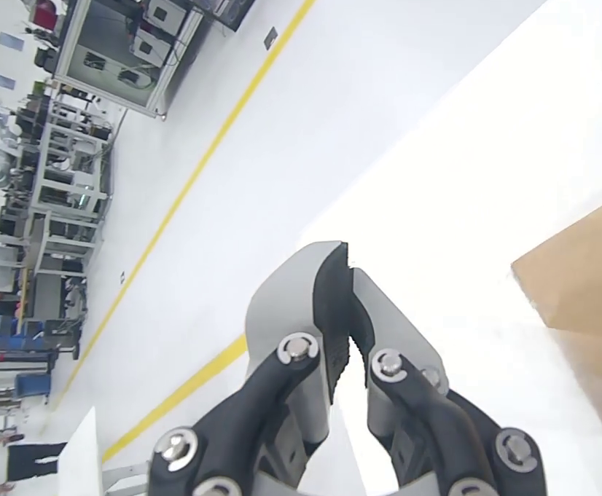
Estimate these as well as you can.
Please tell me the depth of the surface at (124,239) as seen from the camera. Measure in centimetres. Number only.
378.7

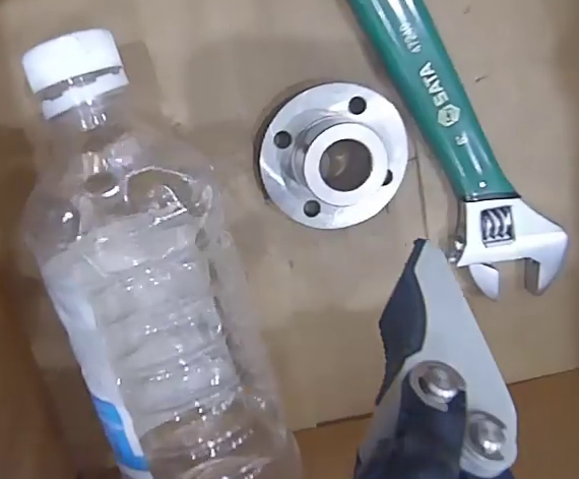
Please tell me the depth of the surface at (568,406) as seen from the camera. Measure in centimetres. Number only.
23.0

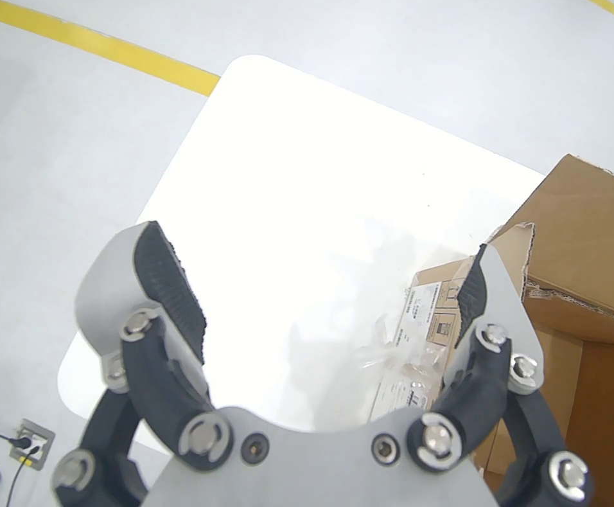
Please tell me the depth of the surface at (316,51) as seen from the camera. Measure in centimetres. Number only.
121.5

